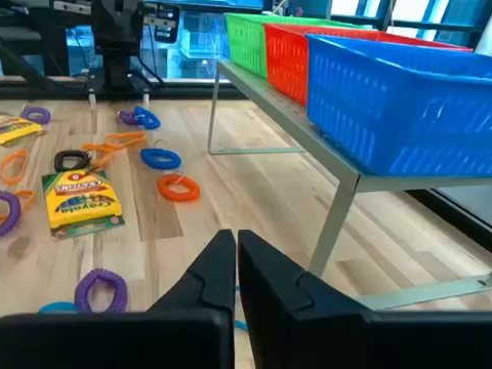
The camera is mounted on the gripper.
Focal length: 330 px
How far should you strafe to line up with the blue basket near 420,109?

right by 8.6 centimetres

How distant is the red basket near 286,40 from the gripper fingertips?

24.0 centimetres

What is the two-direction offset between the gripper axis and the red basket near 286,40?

right by 5.8 centimetres and up by 7.2 centimetres

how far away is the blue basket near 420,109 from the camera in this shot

14.9 centimetres

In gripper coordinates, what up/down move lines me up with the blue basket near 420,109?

up by 3.5 centimetres

